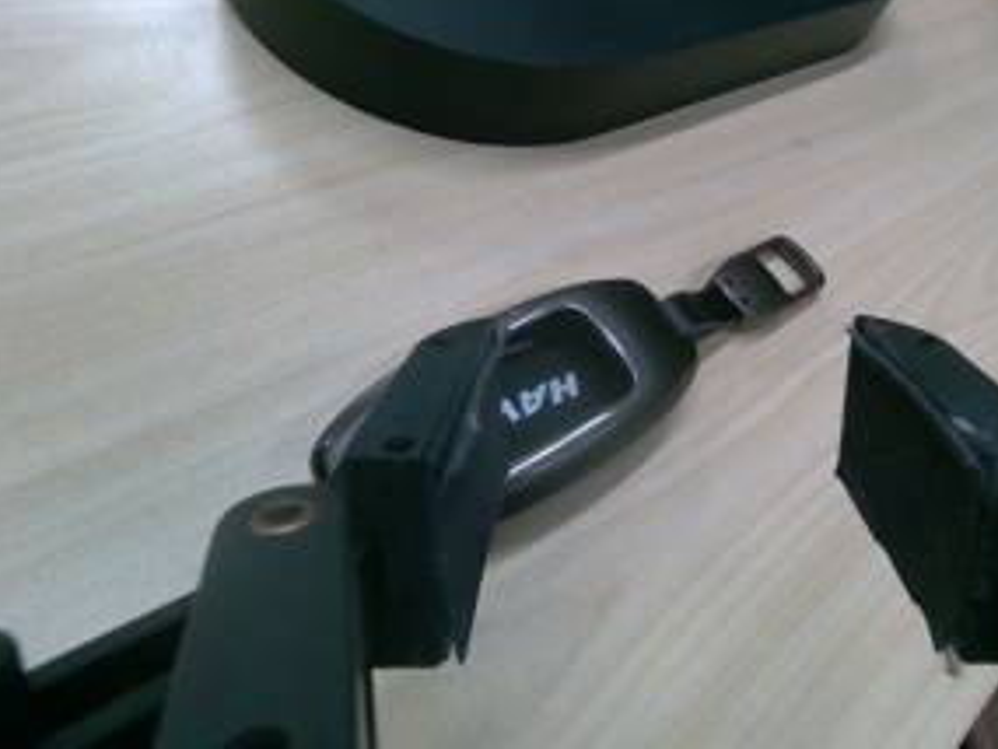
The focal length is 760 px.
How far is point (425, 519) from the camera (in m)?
0.072
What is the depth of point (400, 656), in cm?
7.6
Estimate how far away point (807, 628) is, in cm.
16.6
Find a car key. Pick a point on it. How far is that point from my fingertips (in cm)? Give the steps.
Where the fingertips would meet: at (667, 379), depth ≈ 11.4 cm
Car key: at (600, 355), depth ≈ 16.8 cm
Ahead = object depth − fingertip depth = 16.8 − 11.4 = 5.4 cm
Right of the fingertips ≈ -1.0 cm
Down from the fingertips ≈ -0.2 cm
Straight-line distance = √(ahead² + right² + down²) = √(5.4² + (-1.0)² + (-0.2)²) = 5.5 cm
